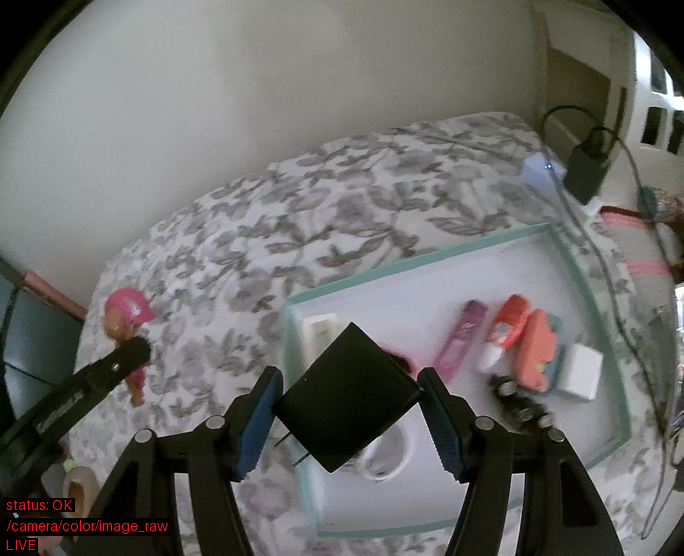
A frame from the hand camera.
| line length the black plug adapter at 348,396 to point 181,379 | 30.6 centimetres |
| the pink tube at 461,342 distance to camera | 20.0 centimetres |
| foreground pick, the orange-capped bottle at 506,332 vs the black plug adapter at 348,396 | the black plug adapter |
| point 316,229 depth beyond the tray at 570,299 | 13.0 centimetres |
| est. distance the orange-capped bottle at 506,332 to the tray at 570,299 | 9.1 centimetres |
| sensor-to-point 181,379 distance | 29.4 centimetres |
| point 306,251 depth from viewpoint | 30.8 centimetres |
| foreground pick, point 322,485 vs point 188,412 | point 322,485 |
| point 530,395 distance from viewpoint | 16.1 centimetres |
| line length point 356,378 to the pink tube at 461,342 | 13.6 centimetres |
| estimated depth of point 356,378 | 9.9 centimetres |
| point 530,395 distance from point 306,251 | 27.7 centimetres |
